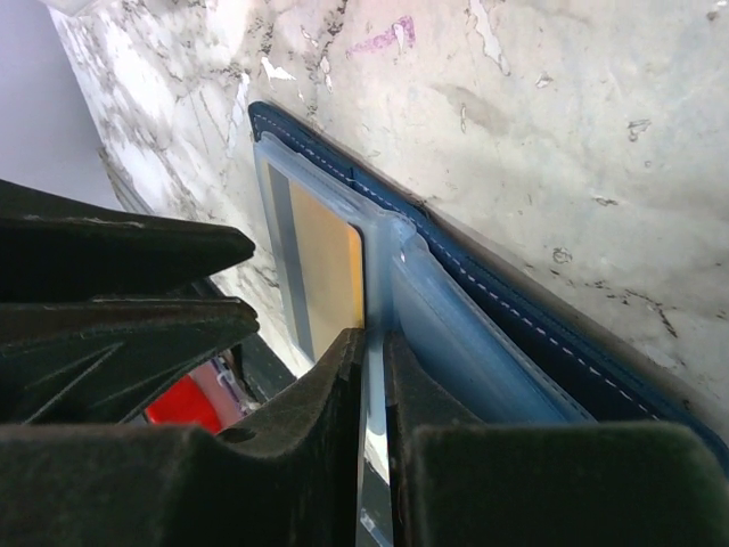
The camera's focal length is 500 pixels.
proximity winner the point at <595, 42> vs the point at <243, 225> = The point at <595, 42>
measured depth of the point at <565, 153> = 7.9cm
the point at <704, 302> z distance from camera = 6.9cm
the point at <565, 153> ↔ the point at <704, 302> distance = 3.1cm
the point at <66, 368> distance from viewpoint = 14.2cm
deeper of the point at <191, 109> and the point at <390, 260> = The point at <191, 109>
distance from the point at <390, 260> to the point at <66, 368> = 9.7cm
